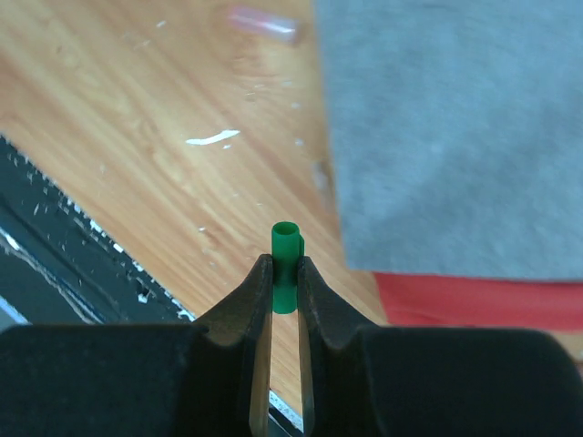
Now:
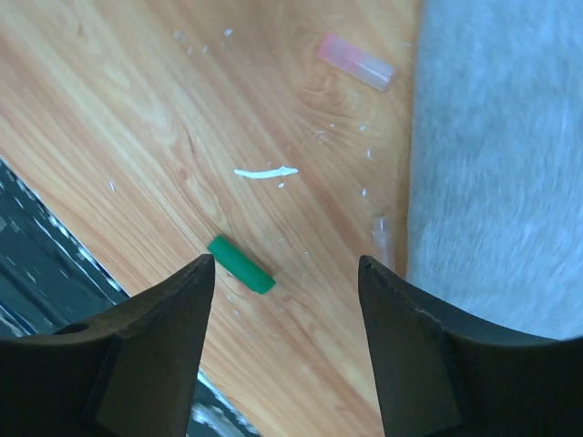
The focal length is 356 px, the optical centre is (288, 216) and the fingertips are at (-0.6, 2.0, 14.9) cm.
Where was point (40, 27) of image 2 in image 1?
[33, 53]
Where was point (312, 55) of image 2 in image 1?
[229, 27]
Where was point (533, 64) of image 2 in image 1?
out of view
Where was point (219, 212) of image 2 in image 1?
[182, 177]
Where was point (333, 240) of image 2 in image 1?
[279, 189]
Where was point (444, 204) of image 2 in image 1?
[350, 138]
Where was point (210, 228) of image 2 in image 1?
[178, 192]
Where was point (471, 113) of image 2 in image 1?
[355, 47]
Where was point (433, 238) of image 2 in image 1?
[348, 173]
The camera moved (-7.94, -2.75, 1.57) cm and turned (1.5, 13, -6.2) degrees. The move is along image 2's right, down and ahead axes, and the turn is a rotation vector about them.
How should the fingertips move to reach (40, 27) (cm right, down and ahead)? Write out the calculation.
Match in image 1: (33, 53)
Lens distortion: small
Without the rotation = (33, 53) rotated by (-1.5, -13, 6.2) degrees = (-85, -7)
Shift in x = -85 - 40 = -125 px
Pixels from centre = -85 - 288 = -373 px
Depth = (focal length × move right - pixels from centre × move ahead) / shift = (356 × (-7.94) - (-373) × 1.57) / (-125) = (-2826.64 - (-585.61)) / (-125) = -2241.03 / (-125) = 17.9 cm
Right of the camera ≈ -12.7 cm
Down from the camera ≈ -9.6 cm
From the fingertips = (right, down, depth) - fingertips = (-12.7, -9.6, 17.9) - (-0.6, 2.0, 14.9) = (-12.1, -11.6, 3.0) cm
Between the fingers? no
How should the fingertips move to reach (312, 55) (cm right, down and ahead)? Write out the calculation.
Match in image 1: (229, 27)
Lens distortion: small
Without the rotation = (229, 27) rotated by (-1.5, -13, 6.2) degrees = (165, 18)
Shift in x = 165 - 312 = -147 px
Pixels from centre = 165 - 288 = -123 px
Depth = (focal length × move right - pixels from centre × move ahead) / shift = (356 × (-7.94) - (-123) × 1.57) / (-147) = (-2826.64 - (-193.11)) / (-147) = -2633.53 / (-147) = 17.9 cm
Right of the camera = (x - centre x) × depth / focal length = (312 - 288) × 17.9 / 356 = 1.2 cm
Down from the camera = (y - centre y) × depth / focal length = (55 - 216) × 17.9 / 356 = -8.1 cm
From the fingertips = (right, down, depth) - fingertips = (1.2, -8.1, 17.9) - (-0.6, 2.0, 14.9) = (1.8, -10.1, 3.0) cm
Between the fingers? no
